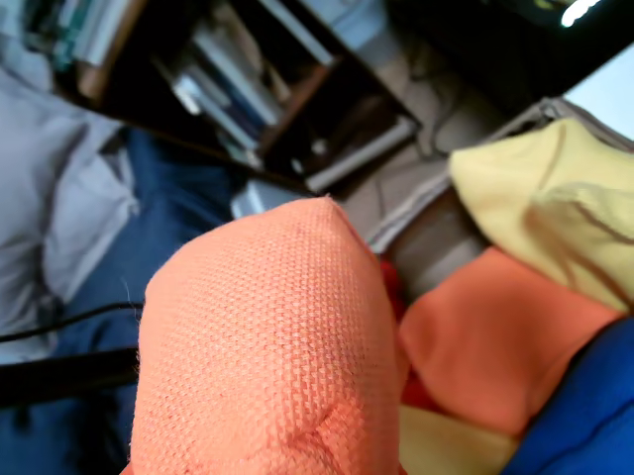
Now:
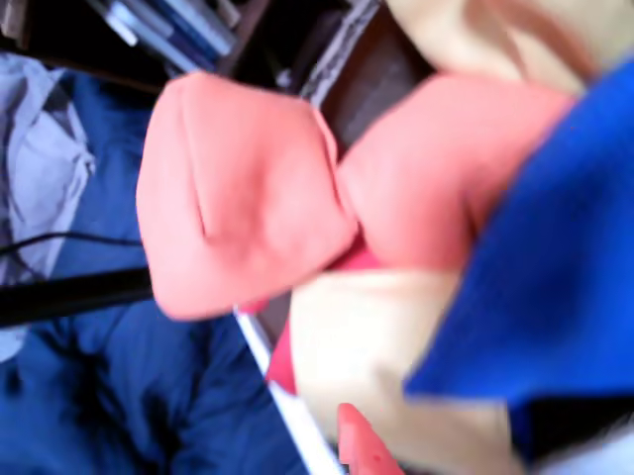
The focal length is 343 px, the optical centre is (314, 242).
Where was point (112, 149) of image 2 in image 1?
[156, 197]
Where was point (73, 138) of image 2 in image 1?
[121, 180]
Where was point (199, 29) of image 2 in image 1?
[254, 105]
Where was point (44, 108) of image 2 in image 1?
[99, 151]
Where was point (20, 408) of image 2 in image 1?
[27, 442]
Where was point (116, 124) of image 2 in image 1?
[164, 174]
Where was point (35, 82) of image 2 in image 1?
[95, 128]
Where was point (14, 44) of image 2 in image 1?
[87, 101]
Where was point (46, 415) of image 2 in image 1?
[51, 453]
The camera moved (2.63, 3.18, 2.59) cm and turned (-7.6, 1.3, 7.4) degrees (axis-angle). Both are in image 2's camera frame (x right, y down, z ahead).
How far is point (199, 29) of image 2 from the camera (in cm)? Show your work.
Match in image 1: (254, 105)
Lens distortion: small
Without the rotation = (254, 105) rotated by (7.6, -1.3, -7.4) degrees = (220, 59)
Shift in y = 59 - 29 = 30 px
Pixels from centre = 59 - 242 = -183 px
Depth = (focal length * move down - pixels from centre * move ahead) / shift = (343 * 3.18 - (-183) * 2.59) / 30 = (1090.74 - (-473.97)) / 30 = 1564.71 / 30 = 52.2 cm
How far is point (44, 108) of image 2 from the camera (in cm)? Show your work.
Match in image 1: (99, 151)
Lens distortion: small
Without the rotation = (99, 151) rotated by (7.6, -1.3, -7.4) degrees = (65, 130)
Shift in y = 130 - 108 = 22 px
Pixels from centre = 130 - 242 = -112 px
Depth = (focal length * move down - pixels from centre * move ahead) / shift = (343 * 3.18 - (-112) * 2.59) / 22 = (1090.74 - (-290.08)) / 22 = 1380.82 / 22 = 62.8 cm
